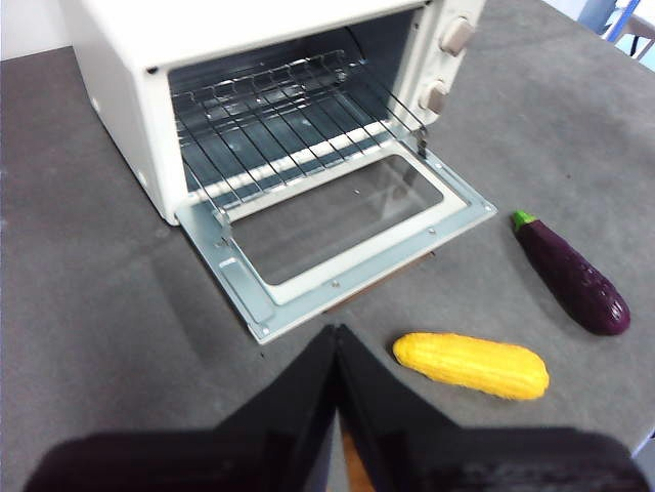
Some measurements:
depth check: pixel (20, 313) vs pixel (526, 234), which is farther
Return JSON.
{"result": "pixel (526, 234)"}
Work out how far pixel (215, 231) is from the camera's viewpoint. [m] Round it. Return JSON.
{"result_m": 0.43}
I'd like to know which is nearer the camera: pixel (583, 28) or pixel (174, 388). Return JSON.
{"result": "pixel (174, 388)"}
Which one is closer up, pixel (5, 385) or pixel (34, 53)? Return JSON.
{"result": "pixel (5, 385)"}
